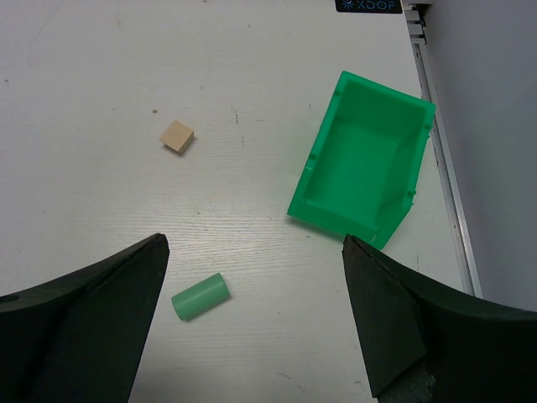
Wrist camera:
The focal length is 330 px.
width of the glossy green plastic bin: 11.9 centimetres
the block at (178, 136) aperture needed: 3.4 centimetres
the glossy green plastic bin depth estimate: 43.6 centimetres
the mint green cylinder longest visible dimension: 6.0 centimetres
